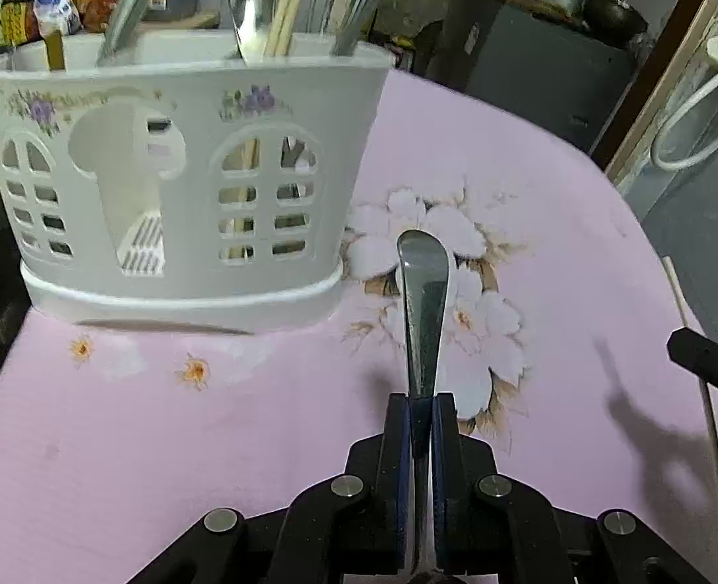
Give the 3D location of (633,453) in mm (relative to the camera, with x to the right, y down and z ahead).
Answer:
(156, 94, 182)

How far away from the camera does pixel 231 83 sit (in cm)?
11.2

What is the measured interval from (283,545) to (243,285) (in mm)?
132

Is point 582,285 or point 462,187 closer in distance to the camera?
point 582,285

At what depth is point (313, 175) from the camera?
0.15m

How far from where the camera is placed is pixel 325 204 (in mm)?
167

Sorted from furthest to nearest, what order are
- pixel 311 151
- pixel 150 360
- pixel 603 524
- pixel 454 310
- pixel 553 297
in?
pixel 553 297 > pixel 454 310 > pixel 150 360 > pixel 311 151 > pixel 603 524

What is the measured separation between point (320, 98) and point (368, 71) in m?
0.02

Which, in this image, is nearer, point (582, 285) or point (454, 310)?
point (454, 310)

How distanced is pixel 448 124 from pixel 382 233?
207 mm

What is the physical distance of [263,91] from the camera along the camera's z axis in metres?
0.12

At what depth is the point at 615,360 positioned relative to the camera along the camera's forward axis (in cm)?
22.8

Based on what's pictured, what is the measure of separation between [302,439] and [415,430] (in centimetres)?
7.0

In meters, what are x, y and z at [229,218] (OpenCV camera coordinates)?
(-0.050, -0.028, 0.150)

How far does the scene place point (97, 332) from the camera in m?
0.17

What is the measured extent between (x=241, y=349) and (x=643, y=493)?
0.752 ft

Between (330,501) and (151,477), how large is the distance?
0.11 m

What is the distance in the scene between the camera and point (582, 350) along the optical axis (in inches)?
9.03

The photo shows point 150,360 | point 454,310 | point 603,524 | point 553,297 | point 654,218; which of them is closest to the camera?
point 603,524

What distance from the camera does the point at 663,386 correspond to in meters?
0.22

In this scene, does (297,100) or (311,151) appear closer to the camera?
(297,100)

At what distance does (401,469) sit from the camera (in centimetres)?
8.1

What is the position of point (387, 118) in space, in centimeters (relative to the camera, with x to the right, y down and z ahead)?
(2.4, -16.8, 36.9)
